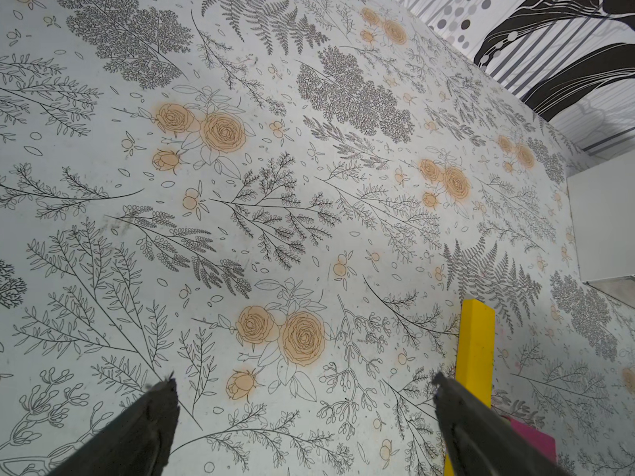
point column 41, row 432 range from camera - 5.5 in
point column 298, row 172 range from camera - 10.1 in
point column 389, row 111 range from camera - 13.1 in
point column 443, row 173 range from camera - 13.4 in
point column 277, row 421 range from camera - 7.5 in
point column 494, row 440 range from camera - 2.6 in
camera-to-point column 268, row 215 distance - 9.1 in
